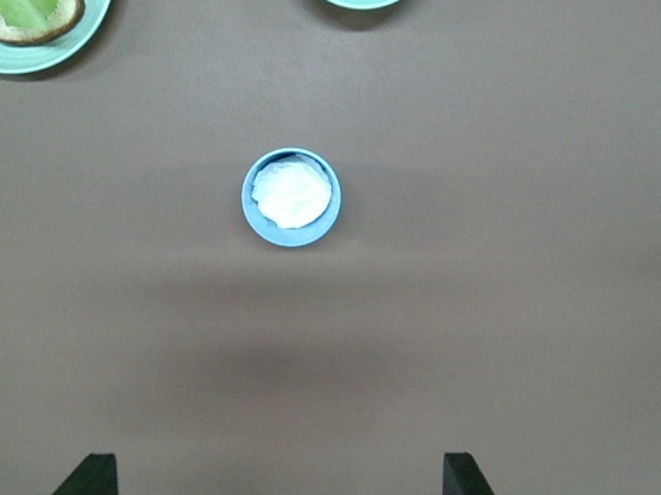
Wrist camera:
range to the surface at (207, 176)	21 inches.
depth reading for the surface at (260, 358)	23 inches.
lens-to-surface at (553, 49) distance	21 inches.
